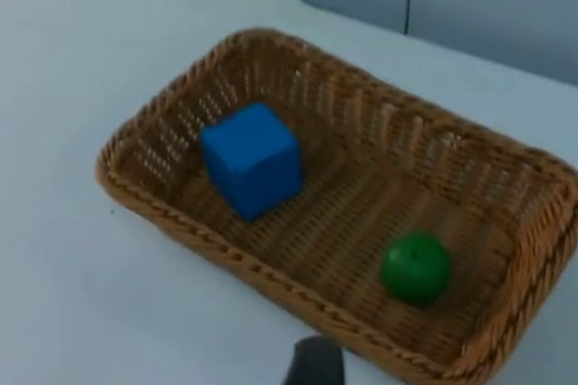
Query: Which way would a fan aimed from the blue cube at (251, 150) at the green ball at (415, 261) push the air, right or left as seen by the camera?
Result: right
Query: Placing ten identical items end to end, which would make the longer row: ten of the blue cube at (251, 150) or the basket at (395, 164)?
Result: the basket
Query: If a label said the green ball at (415, 261) is longer than the basket at (395, 164), would the label be inaccurate?
Result: yes
Query: Pulling the green ball at (415, 261) to centre it in the picture: is the trailing edge its left or right side?
Result: right
Query: If the basket at (395, 164) must end up exactly halfway across the photo, which way does it travel, right or left?
Result: left
